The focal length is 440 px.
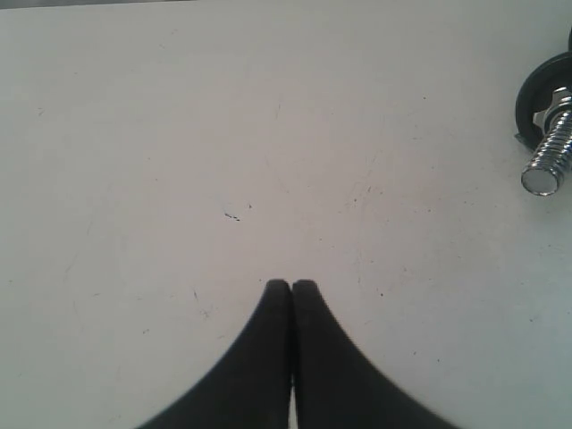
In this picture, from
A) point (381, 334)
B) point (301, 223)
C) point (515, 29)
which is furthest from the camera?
point (515, 29)

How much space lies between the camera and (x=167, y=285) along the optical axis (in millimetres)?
277

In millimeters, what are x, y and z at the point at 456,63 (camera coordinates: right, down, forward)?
(186, -141, 479)

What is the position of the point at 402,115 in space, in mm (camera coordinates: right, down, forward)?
(109, -73, 407)

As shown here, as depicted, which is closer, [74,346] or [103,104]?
[74,346]

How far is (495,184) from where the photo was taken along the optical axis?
0.329 meters

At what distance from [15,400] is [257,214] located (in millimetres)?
175

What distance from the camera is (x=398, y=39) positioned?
0.532 m

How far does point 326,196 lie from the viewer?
0.327 m

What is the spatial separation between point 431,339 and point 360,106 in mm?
245

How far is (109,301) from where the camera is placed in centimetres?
27.2

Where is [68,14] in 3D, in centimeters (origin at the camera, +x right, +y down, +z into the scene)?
(-31.2, -26.0, 64.3)

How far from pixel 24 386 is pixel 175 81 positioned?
328 millimetres

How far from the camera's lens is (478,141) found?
37.1 cm

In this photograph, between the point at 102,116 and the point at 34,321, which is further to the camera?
the point at 102,116

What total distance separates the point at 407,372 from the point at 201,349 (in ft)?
0.364

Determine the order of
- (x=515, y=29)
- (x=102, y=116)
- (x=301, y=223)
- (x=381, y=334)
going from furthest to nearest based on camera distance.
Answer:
(x=515, y=29), (x=102, y=116), (x=301, y=223), (x=381, y=334)

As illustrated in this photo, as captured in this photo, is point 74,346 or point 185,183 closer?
point 74,346

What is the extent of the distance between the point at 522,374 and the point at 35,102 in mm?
476

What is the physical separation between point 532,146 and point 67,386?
0.363 metres

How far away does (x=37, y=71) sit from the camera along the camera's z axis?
19.93 inches

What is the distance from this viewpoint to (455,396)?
0.215 m

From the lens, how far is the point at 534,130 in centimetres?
34.5
